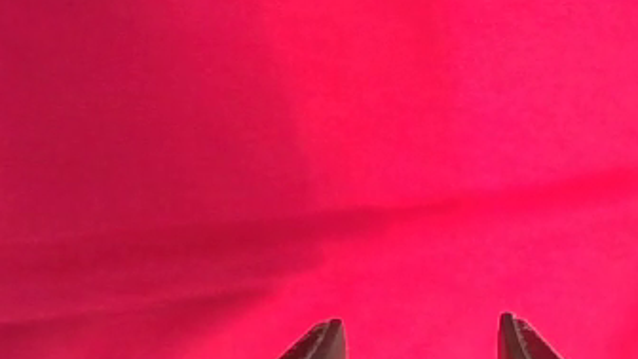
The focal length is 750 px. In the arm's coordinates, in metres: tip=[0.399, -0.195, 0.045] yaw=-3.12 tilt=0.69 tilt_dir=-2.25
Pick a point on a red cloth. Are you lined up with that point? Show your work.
Red cloth: pixel (192, 73)
Spot straight below the gripper: (351, 279)
Gap right in the picture: about -0.032 m
Gap up in the picture: about 0.051 m
Picture right, in the arm's axes = (cos(yaw), sin(yaw)) = (cos(-3.12), sin(-3.12)) = (-1.000, -0.022)
Picture up, in the arm's axes = (-sin(yaw), cos(yaw)) = (0.022, -1.000)
Move = gap right * picture right + gap up * picture up = -0.032 * (-1.000, -0.022) + 0.051 * (0.022, -1.000) = (0.033, -0.050) m
New position = tip + move = (0.399, -0.195) + (0.033, -0.050) = (0.432, -0.245) m
Length of the move = sqrt(0.033^2 + (-0.050)^2) = 0.060 m
Lined up (within 0.02 m)? 0.060 >= 0.02, so no
